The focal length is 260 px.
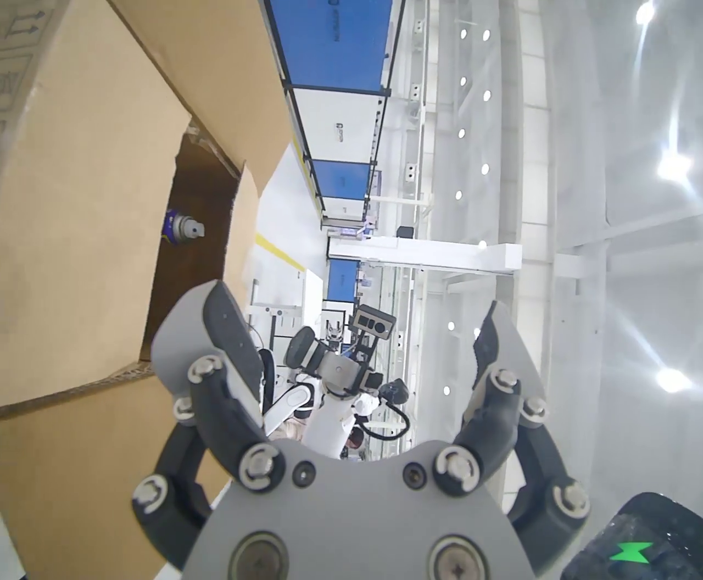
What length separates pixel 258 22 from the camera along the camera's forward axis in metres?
0.236

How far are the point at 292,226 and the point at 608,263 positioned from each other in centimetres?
466.9

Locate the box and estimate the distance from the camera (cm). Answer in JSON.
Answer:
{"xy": [82, 218], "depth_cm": 14.1}

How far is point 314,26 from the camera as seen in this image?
6.540ft

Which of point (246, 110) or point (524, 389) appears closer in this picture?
point (524, 389)

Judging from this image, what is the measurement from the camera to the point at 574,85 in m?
3.844

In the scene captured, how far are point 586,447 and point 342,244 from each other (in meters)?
5.924

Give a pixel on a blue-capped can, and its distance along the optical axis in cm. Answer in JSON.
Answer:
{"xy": [181, 227], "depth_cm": 34.7}

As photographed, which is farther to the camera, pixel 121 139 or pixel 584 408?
pixel 584 408

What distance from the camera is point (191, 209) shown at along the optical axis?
38.9cm

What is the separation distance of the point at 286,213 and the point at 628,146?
4673mm

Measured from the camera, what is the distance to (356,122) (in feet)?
10.239

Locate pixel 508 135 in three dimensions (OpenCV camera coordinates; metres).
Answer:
(2.788, -2.890, 4.760)

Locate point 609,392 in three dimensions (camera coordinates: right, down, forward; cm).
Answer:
(366.0, 151.1, 357.9)

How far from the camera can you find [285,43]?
2163 mm

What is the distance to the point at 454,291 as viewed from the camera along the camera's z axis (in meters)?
6.335

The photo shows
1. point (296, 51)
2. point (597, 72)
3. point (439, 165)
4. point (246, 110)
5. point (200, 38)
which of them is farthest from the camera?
point (439, 165)

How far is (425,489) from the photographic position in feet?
0.181

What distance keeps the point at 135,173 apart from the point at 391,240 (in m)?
6.141
